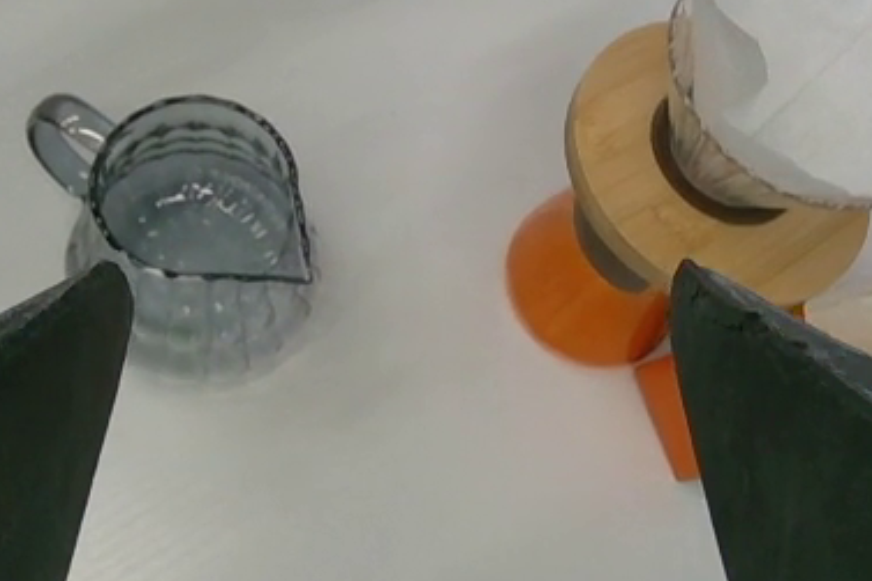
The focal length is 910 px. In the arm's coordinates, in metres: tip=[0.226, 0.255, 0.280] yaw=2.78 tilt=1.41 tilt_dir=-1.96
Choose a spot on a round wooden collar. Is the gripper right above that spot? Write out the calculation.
Round wooden collar: pixel (646, 216)
Going straight down, the gripper lands at: (266, 535)
Offset right in the picture ~ 0.112 m
Offset up in the picture ~ 0.088 m
Picture right, in the arm's axes = (cos(yaw), sin(yaw)) = (cos(2.78), sin(2.78)) = (-0.935, 0.354)
Picture up, in the arm's axes = (-sin(yaw), cos(yaw)) = (-0.354, -0.935)
Move = offset right * picture right + offset up * picture up = 0.112 * (-0.935, 0.354) + 0.088 * (-0.354, -0.935) = (-0.136, -0.043) m
New position = tip + move = (0.226, 0.255) + (-0.136, -0.043) = (0.090, 0.212) m
Length of the move = sqrt((-0.136)**2 + (-0.043)**2) = 0.143 m
Lined up (within 0.02 m)? 0.143 >= 0.02, so no
